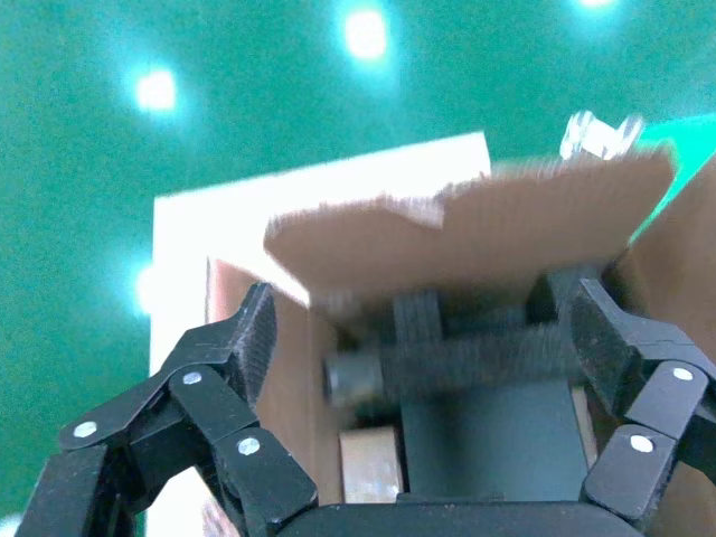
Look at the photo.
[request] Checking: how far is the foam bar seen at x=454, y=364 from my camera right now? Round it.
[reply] ~0.26 m
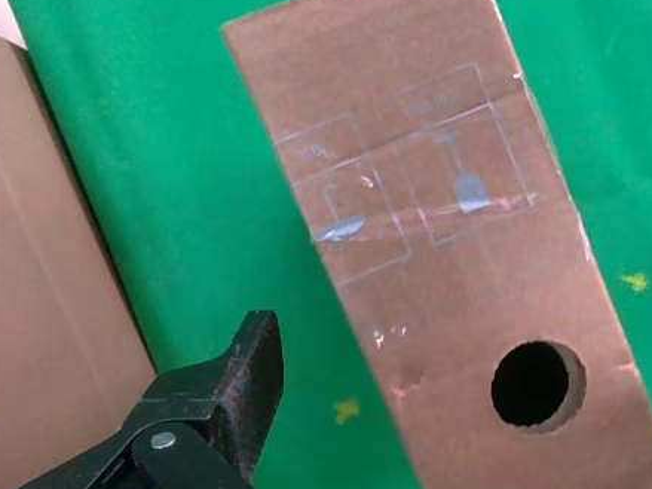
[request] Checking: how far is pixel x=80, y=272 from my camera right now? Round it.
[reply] ~0.33 m
